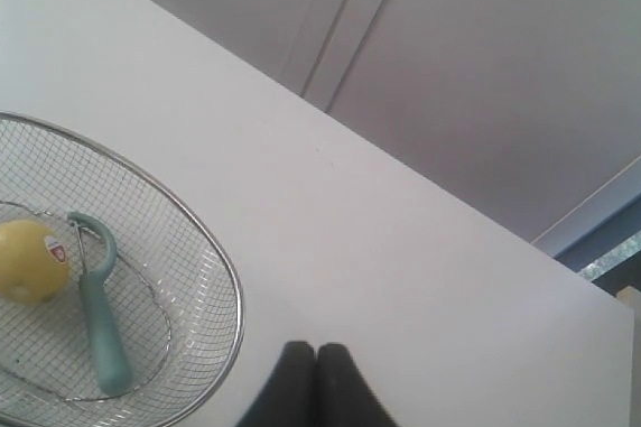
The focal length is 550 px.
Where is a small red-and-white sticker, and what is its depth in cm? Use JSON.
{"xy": [56, 249], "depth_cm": 42.2}
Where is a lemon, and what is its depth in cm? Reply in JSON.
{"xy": [24, 263], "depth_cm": 40.2}
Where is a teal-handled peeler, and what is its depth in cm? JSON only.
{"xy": [113, 368], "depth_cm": 42.0}
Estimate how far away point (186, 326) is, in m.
0.47
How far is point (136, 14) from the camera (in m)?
0.70
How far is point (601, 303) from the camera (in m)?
0.69
